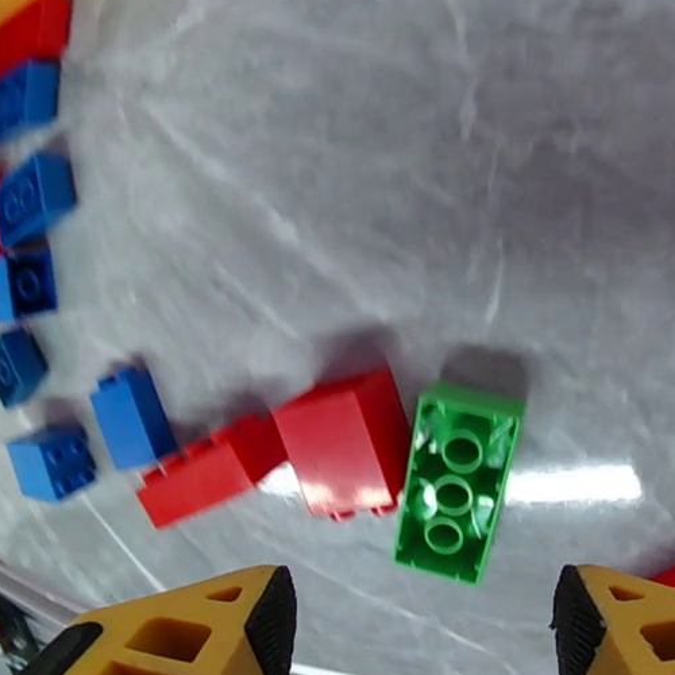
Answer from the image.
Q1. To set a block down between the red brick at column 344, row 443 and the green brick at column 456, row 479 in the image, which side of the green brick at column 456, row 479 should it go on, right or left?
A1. left

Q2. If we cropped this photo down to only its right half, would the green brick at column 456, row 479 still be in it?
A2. yes

